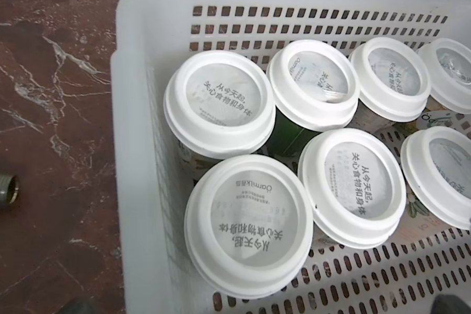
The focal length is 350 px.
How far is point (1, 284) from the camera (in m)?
0.21
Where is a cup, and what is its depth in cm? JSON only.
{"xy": [247, 218], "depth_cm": 19.5}
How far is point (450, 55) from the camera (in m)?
0.33
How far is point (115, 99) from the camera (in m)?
0.17
